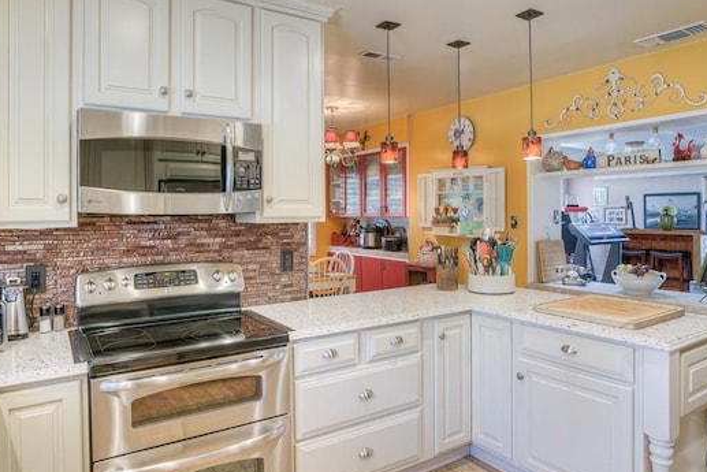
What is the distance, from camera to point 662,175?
6.92 meters

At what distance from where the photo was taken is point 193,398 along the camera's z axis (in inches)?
73.1

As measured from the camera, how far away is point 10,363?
1703 millimetres

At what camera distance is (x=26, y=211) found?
1946mm

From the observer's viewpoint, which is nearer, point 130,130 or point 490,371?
point 130,130

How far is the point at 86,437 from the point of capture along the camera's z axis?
67.4 inches

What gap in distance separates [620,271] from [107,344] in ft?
10.3

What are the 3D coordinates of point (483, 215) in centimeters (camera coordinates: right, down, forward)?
(119, -19, 448)

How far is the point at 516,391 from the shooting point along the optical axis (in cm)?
242

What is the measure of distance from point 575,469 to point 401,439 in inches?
31.1

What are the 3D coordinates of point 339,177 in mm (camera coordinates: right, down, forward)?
(-186, -830, 7006)

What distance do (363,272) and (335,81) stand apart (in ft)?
8.95

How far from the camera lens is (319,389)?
2168 mm

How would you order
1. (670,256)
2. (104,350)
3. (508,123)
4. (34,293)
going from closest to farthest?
(104,350)
(34,293)
(508,123)
(670,256)

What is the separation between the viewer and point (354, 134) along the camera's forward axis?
16.1 feet

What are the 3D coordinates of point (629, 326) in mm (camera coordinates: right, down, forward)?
(1142, 373, 2002)

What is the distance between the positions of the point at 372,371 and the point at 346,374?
0.45 feet

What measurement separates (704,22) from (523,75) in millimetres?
1287

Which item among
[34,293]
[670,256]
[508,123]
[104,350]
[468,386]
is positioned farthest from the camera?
[670,256]

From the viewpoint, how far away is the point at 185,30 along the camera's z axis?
2239 mm

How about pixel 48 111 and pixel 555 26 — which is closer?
pixel 48 111

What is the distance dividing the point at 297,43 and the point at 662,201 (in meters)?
6.59

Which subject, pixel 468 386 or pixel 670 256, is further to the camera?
pixel 670 256
